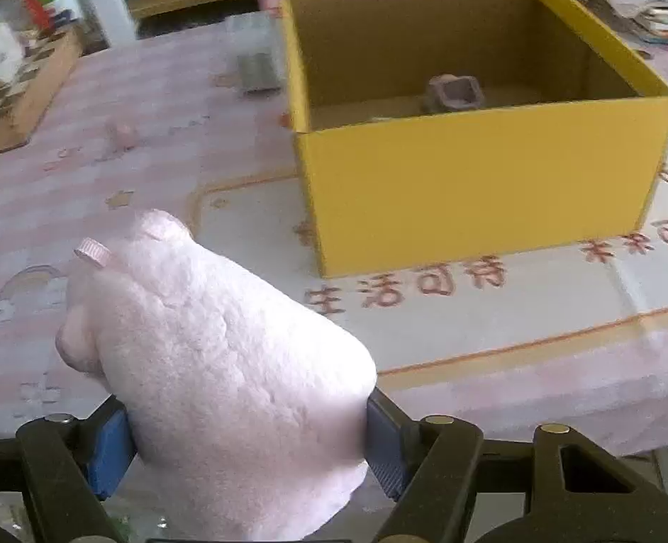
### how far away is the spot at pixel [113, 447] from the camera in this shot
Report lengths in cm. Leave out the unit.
9.9

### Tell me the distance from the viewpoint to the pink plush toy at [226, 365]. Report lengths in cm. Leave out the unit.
11.3

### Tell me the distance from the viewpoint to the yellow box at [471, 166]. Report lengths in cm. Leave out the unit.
29.1

